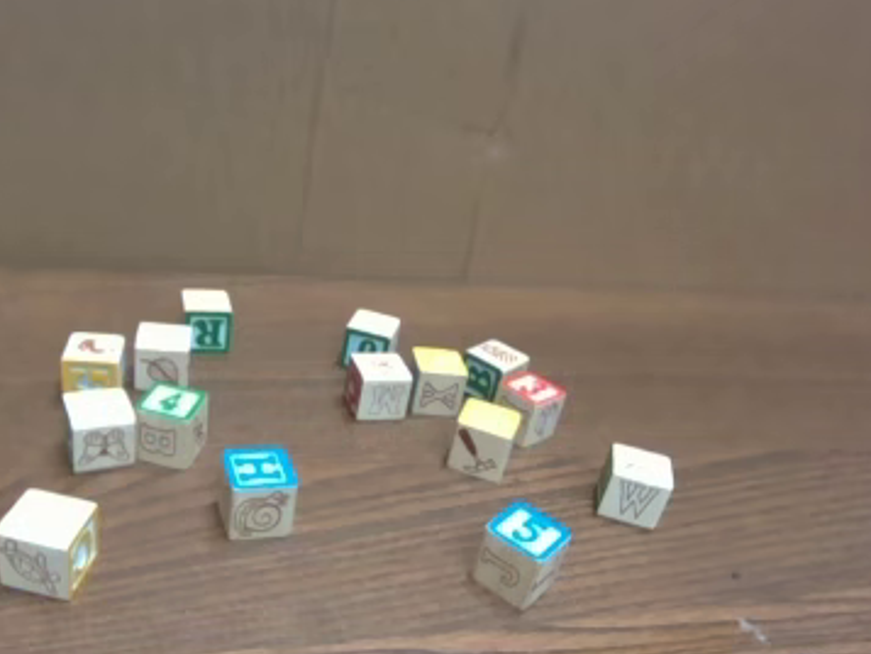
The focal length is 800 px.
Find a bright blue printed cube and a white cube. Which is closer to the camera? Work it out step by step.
Bright blue printed cube: at (523, 552), depth: about 34.5 cm
White cube: at (45, 530), depth: about 31.1 cm
Comparison: 31.1 < 34.5
Answer: white cube
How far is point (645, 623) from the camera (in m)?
0.360
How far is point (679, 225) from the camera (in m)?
0.708
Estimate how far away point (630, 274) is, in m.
0.723
